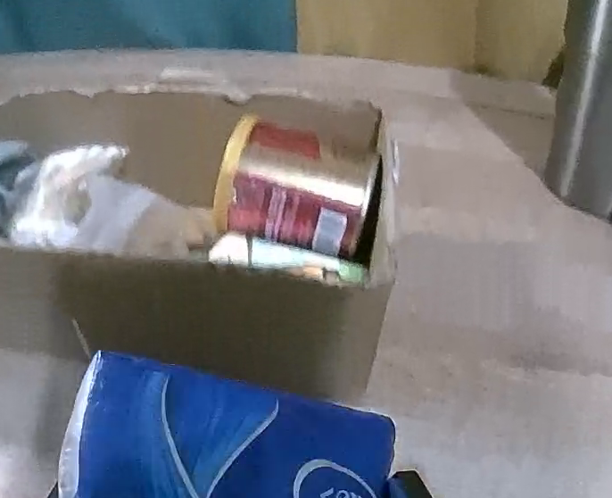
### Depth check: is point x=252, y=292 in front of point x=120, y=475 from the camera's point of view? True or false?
False.

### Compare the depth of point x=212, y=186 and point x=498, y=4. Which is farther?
point x=498, y=4

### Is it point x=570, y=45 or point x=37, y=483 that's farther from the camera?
point x=570, y=45

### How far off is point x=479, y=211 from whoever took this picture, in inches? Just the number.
12.2

